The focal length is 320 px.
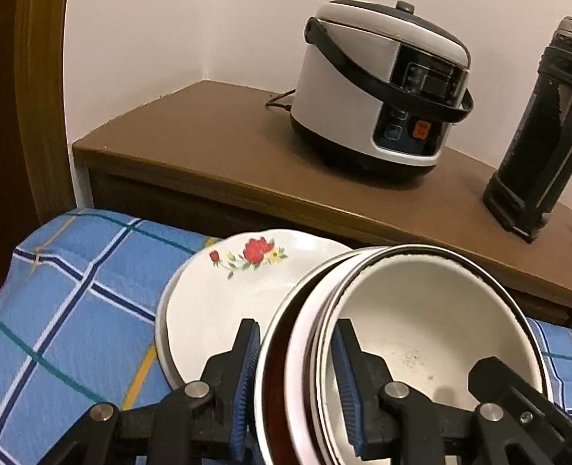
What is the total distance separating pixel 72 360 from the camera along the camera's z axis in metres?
0.172

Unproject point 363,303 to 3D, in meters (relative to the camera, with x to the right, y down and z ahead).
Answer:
(0.031, 0.028, 0.123)

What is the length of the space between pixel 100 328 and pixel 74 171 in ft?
0.772

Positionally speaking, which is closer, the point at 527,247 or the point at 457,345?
the point at 457,345

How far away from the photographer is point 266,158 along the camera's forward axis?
0.364 m

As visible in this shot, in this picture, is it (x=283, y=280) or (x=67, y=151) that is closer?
(x=283, y=280)

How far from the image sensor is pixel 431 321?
0.130 metres

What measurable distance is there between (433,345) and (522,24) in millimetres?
706

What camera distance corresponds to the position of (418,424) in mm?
62

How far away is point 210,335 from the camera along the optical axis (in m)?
0.197

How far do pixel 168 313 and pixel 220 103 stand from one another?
41.7 cm

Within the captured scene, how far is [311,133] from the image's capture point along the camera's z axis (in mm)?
363

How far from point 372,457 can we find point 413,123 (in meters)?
0.328

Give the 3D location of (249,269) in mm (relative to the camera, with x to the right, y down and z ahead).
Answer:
(-29, 29, 250)

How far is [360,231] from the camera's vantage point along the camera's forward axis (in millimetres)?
313

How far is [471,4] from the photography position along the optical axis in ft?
1.428

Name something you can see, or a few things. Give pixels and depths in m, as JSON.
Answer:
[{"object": "wooden sideboard", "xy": [196, 137], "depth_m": 0.377}, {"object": "blue checked tablecloth", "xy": [56, 304], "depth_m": 0.199}, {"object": "tall black flask", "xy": [550, 132], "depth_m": 0.292}, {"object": "rice cooker", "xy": [384, 95], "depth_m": 0.294}]

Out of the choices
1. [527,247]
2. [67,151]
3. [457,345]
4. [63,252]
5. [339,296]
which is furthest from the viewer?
[527,247]
